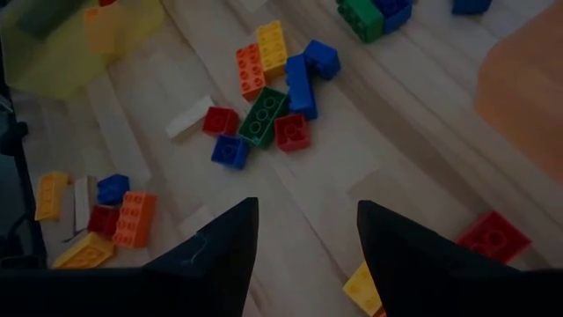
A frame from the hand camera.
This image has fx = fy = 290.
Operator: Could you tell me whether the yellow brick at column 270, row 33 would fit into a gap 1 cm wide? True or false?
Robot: false
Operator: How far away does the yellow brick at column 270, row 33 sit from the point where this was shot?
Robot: around 34.3 cm
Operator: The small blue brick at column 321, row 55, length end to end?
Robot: around 4.2 cm
